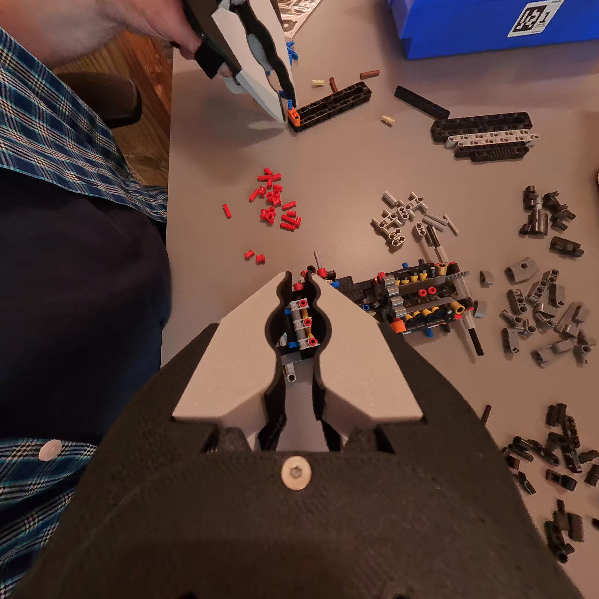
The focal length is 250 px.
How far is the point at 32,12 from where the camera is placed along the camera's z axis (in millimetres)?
240

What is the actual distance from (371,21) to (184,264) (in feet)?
1.366

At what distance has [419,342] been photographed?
227 millimetres

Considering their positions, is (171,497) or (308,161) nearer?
(171,497)

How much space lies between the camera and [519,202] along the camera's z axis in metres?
0.260

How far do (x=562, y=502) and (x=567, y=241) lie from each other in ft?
0.729

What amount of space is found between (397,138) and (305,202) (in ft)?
0.442

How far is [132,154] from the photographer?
2.188ft

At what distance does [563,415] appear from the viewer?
0.200 m

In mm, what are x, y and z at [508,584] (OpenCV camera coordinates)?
(31, 43, 38)

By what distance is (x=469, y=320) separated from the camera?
215 mm

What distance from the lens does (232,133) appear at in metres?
0.303

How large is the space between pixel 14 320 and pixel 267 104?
289mm

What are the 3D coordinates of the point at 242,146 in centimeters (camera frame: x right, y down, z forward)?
(-6.8, -18.2, 29.8)

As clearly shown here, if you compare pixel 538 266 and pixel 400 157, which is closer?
pixel 538 266

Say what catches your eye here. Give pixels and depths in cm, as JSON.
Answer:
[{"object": "multi-coloured lego assembly", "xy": [415, 301], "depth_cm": 21.1}, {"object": "blue bin", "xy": [486, 26], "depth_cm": 28.9}]

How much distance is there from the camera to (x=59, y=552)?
0.043 metres

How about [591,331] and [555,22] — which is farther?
[555,22]
